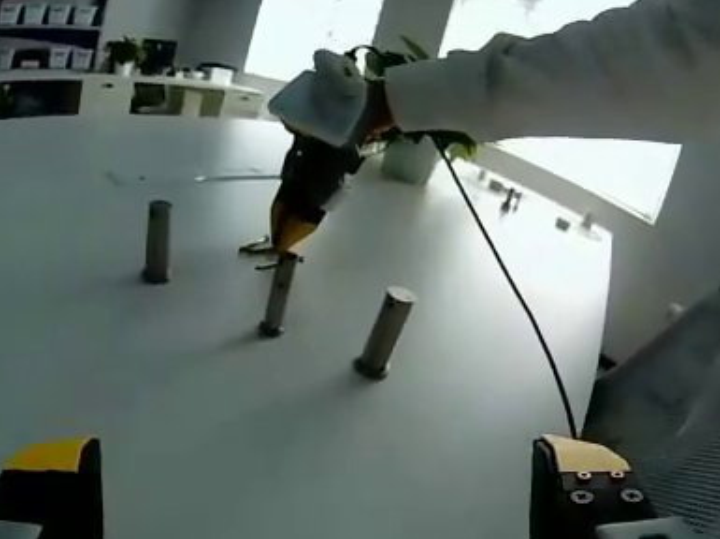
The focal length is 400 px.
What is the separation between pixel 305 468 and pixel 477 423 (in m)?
0.134

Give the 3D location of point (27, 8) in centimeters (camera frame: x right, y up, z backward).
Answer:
(-350.4, 295.1, -242.7)

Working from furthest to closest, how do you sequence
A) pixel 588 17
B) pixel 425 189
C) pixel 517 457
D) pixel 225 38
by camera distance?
pixel 225 38 > pixel 588 17 > pixel 425 189 > pixel 517 457

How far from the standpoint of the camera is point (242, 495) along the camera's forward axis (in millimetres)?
161

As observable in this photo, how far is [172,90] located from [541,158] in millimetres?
3368

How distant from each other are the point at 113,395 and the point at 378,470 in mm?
155

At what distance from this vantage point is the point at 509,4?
2.082 m

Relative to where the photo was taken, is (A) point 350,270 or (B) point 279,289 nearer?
(B) point 279,289

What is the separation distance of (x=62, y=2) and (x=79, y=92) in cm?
251.5

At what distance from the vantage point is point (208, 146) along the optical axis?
748 millimetres

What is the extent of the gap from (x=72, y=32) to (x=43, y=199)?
15.809 ft

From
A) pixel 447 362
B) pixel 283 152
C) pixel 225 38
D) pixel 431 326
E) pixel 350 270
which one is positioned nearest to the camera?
pixel 447 362

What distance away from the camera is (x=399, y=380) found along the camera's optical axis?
27.9 cm

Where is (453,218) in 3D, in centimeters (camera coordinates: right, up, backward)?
(19.1, 10.3, -78.3)

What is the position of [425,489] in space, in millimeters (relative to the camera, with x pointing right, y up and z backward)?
(40, -123, -197)

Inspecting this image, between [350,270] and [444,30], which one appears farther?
[444,30]

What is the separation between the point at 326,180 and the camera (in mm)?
362

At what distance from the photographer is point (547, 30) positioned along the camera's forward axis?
1987mm

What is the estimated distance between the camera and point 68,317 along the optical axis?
0.215 metres

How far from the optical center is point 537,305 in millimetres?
498

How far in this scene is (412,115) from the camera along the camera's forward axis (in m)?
0.338

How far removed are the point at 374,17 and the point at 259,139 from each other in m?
2.571

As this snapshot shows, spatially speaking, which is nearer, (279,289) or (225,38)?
(279,289)
